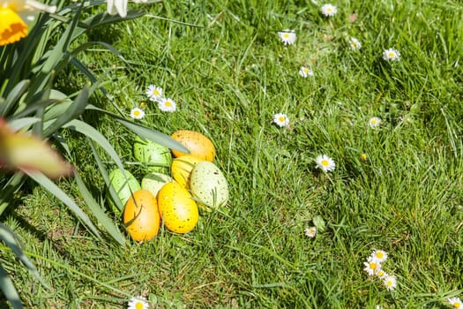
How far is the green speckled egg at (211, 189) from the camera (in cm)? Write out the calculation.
Opposite edges: (208, 161), (208, 211)
Physical span: about 18.9 cm
Span in pixels = 211 - 161 = 50 px
Focal length: about 520 px
Depth = focal length * physical span / span in pixels = 520 * 18.9 / 50 = 196.6 cm
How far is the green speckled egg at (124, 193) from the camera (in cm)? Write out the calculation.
Opposite edges: (116, 168), (116, 213)
Physical span: about 16.9 cm
Span in pixels = 213 - 168 = 45 px
Depth = focal length * physical span / span in pixels = 520 * 16.9 / 45 = 195.3 cm
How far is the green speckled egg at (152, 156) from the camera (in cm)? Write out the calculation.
Opposite edges: (133, 149), (170, 163)
Physical span: about 16.4 cm
Span in pixels = sqrt((170 - 133)^2 + (163 - 149)^2) = 40 px
Depth = focal length * physical span / span in pixels = 520 * 16.4 / 40 = 213.2 cm
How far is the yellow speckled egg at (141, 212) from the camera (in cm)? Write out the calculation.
Opposite edges: (141, 189), (141, 241)
Physical span: about 19.0 cm
Span in pixels = 241 - 189 = 52 px
Depth = focal length * physical span / span in pixels = 520 * 19.0 / 52 = 190.0 cm
